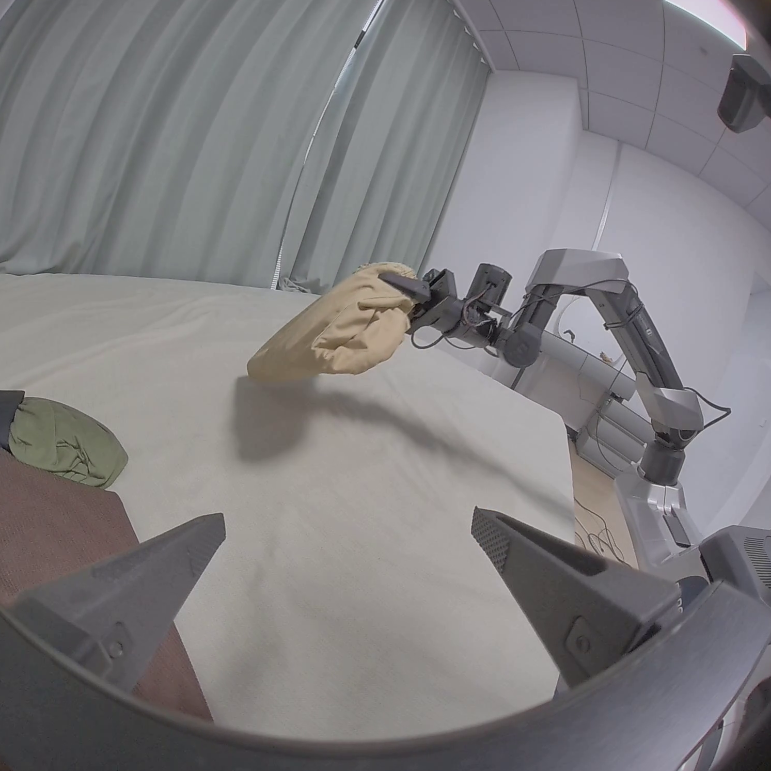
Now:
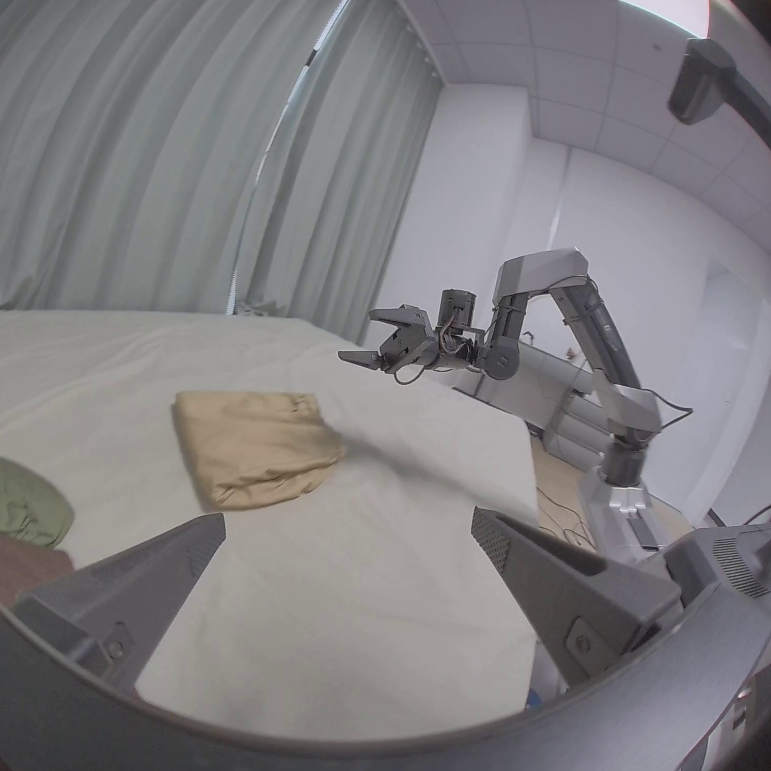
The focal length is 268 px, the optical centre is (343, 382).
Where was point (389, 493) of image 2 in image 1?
[435, 467]
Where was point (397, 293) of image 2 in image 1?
hidden
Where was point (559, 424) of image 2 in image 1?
[594, 427]
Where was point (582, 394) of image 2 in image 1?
[620, 399]
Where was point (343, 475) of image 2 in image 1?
[392, 445]
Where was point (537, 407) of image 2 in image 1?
[574, 408]
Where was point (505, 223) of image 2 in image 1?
[553, 216]
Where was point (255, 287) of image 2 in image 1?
[300, 264]
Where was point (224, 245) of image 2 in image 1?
[272, 220]
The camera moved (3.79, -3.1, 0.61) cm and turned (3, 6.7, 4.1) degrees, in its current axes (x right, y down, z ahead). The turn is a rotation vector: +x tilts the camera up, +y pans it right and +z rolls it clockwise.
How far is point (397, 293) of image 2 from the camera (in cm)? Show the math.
In image 1: hidden, so can't triangulate
Estimated depth ≈ 220.6 cm
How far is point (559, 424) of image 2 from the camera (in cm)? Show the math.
In image 1: (594, 427)
Lens distortion: too large to triangulate
Estimated depth ≈ 189.8 cm
